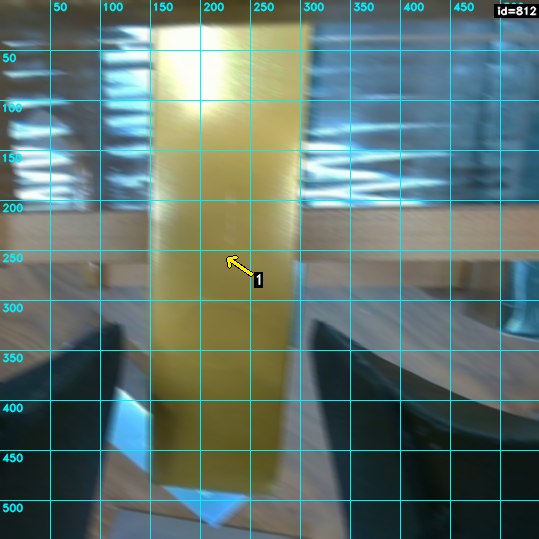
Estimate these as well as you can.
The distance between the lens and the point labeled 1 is 4.6 in.
